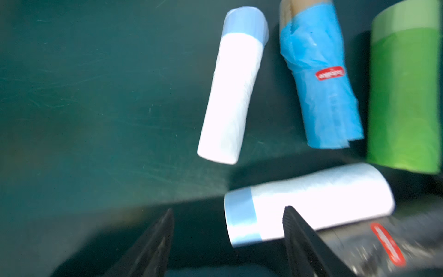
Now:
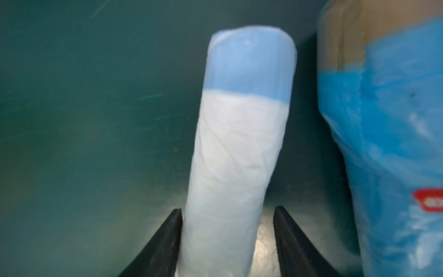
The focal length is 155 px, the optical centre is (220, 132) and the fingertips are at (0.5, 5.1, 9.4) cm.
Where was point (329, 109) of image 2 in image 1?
[283, 48]
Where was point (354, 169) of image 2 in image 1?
[295, 75]
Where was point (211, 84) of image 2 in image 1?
[226, 31]
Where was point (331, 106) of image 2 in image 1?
[284, 46]
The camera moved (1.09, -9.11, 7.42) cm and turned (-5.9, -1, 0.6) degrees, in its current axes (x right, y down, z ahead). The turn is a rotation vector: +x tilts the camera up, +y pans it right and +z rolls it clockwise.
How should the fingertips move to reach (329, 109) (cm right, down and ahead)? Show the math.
Same point in image 1: (283, 48)
Lens distortion: small, but non-square pixels can throw off triangulation
Estimated depth ≈ 8.0 cm
Right of the camera = (x - centre x) · depth / focal length = (329 - 220) · 8.0 / 155 = 5.6 cm
Down from the camera = (y - centre y) · depth / focal length = (109 - 132) · 8.0 / 155 = -1.2 cm
From the fingertips = (right, down, depth) - fingertips = (5.6, -1.2, 8.0) - (0.5, 5.1, 9.4) = (5.1, -6.3, -1.4) cm
Would the fingertips close on that exact spot? no
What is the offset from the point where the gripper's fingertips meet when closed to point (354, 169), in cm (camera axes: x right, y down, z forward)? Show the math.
Same point in image 1: (295, 75)
Lens distortion: small, but non-square pixels can throw off triangulation
Estimated depth ≈ 8.1 cm
Right of the camera = (x - centre x) · depth / focal length = (354 - 220) · 8.1 / 155 = 7.0 cm
Down from the camera = (y - centre y) · depth / focal length = (169 - 132) · 8.1 / 155 = 1.9 cm
From the fingertips = (right, down, depth) - fingertips = (7.0, 1.9, 8.1) - (0.5, 5.1, 9.4) = (6.5, -3.2, -1.3) cm
Would the fingertips close on that exact spot? no
